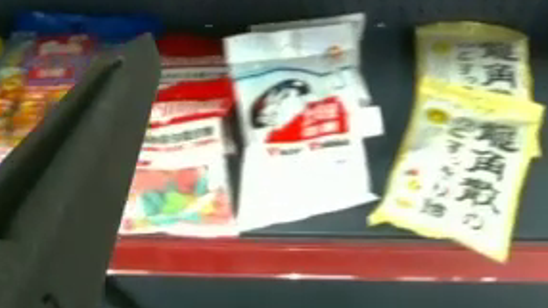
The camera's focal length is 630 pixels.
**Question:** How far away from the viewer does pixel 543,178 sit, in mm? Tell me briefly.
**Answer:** Its depth is about 635 mm.

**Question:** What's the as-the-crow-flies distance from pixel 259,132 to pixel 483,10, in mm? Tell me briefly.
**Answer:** It's about 315 mm.

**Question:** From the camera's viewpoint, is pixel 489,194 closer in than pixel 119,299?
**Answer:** Yes.

